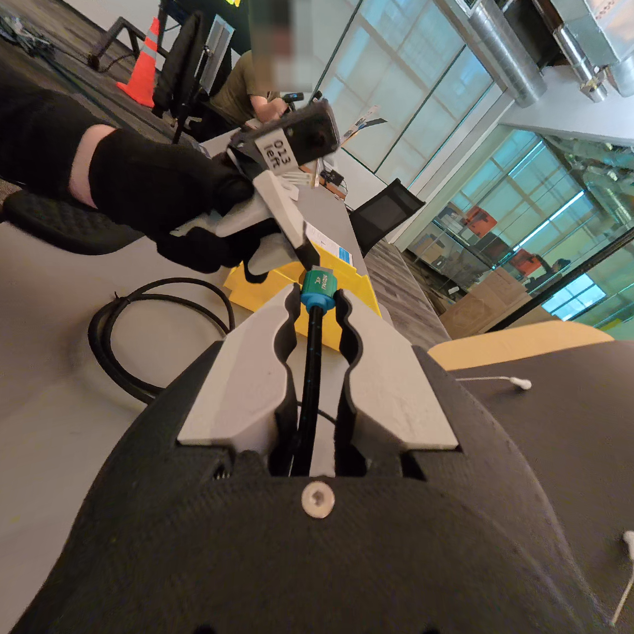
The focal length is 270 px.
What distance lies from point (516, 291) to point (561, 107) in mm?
2513

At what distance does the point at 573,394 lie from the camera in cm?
29.4

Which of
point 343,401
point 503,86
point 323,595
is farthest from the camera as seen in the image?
point 503,86

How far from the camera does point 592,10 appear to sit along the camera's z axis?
2.19 m

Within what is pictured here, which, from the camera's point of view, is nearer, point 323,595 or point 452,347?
point 323,595

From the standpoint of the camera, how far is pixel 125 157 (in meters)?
0.23

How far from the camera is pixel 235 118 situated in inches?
73.83

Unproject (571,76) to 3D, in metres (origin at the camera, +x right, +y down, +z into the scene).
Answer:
(3.189, -3.011, 3.329)

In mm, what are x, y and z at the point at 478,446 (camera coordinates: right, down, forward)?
(38, 31, 63)

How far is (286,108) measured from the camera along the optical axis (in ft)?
5.87

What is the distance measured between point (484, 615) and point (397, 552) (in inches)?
0.50

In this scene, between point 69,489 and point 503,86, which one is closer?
point 69,489

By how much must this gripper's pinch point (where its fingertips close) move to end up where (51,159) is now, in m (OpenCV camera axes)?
(-0.231, -0.121, 0.078)

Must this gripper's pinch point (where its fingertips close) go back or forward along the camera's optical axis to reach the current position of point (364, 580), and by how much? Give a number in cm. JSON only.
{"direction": "back", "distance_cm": 11.2}

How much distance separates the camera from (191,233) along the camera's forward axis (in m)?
0.23

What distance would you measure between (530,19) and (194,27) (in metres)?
4.43

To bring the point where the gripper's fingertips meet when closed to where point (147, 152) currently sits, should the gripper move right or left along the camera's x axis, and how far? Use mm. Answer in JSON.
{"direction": "left", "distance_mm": 147}

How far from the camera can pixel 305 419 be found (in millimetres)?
105

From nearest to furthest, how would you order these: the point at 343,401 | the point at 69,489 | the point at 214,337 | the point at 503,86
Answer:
1. the point at 343,401
2. the point at 69,489
3. the point at 214,337
4. the point at 503,86

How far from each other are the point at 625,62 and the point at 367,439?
4390 mm

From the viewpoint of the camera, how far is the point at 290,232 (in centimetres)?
16.8

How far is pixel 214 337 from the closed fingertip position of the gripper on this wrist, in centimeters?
28.9

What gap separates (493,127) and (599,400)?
5.55m

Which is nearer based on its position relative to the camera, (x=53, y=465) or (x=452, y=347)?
(x=53, y=465)

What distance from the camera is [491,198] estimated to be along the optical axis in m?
4.83

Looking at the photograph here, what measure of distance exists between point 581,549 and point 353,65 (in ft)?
17.89

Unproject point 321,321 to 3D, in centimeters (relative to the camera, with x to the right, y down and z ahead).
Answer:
(0.2, 0.2, 13.2)
